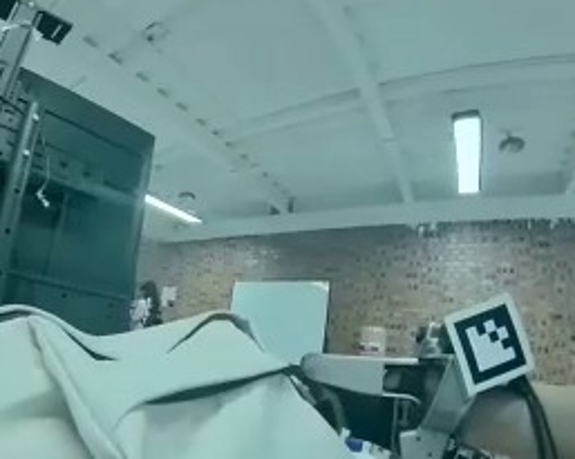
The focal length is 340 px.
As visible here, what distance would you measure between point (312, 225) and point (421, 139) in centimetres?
176.3

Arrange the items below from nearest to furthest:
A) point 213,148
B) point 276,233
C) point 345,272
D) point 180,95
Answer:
1. point 180,95
2. point 213,148
3. point 345,272
4. point 276,233

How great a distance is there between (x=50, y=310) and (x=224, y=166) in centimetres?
308.0

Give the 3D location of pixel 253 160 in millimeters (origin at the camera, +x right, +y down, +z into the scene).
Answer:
(-351, -782, 3932)

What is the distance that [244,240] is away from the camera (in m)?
5.027

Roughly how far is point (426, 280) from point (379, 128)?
1756 mm

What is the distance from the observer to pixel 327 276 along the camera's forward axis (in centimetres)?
435.2

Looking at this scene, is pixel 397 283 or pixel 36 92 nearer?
pixel 36 92

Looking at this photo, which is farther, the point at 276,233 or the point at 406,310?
the point at 276,233

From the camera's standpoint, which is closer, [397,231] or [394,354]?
[394,354]

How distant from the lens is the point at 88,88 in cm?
255.7

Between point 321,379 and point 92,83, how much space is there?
3.076 m

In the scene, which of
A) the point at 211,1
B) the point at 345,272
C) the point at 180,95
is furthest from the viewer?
the point at 345,272

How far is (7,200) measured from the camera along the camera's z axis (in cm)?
53.2

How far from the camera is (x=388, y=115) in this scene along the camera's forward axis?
299.3 cm

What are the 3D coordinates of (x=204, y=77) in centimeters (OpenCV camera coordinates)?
(-57.3, -122.0, 261.5)

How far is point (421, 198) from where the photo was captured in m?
4.310

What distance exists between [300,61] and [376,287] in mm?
2559

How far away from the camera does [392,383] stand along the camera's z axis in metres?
0.297

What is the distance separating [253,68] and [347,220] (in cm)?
240.2

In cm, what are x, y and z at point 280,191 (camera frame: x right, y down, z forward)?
(-7.9, -49.4, 463.4)

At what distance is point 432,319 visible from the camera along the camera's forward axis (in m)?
3.682

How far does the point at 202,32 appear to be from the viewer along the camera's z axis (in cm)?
219.4
